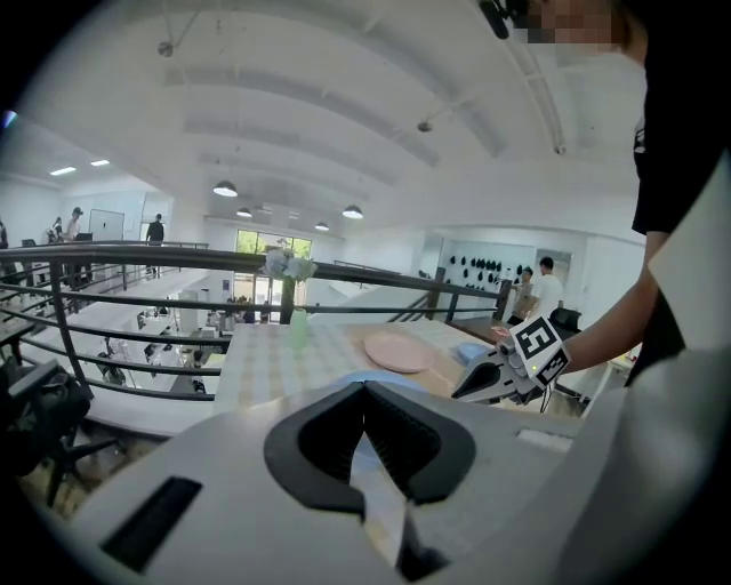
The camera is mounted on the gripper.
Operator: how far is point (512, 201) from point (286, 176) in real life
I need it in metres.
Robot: About 5.105 metres.
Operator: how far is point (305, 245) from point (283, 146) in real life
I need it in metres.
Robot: About 3.396 metres.
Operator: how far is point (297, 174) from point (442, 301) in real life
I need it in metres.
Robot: About 4.700 metres.
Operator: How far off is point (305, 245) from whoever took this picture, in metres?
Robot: Close to 5.913 metres.
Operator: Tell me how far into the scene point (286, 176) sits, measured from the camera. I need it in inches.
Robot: About 150.8 inches.
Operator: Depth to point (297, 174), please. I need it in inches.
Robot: Around 148.9 inches.
